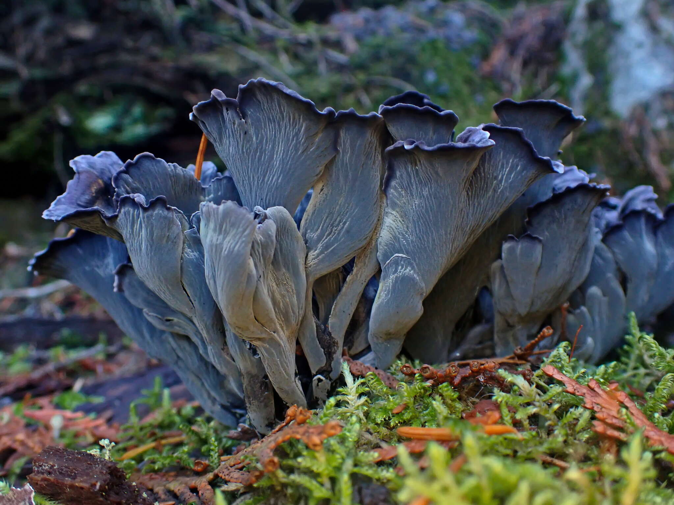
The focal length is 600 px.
**Give the true size of the blue-gray mushroom at <259, 282> along its longest axis. Answer in mm. A rough figure will do. Leave out the unit.**
54

**Jaw opening for the orange pine needle at <150, 446> (mm)? A rough figure will do. Leave out the unit.**
2

**What's the depth of the blue-gray mushroom at <259, 282> in this frame (mm)? A rough figure will do. Leave out the unit.**
152

**i need the depth for the orange pine needle at <150, 446>
Answer in mm. A rough figure will do. Leave out the unit.**
206

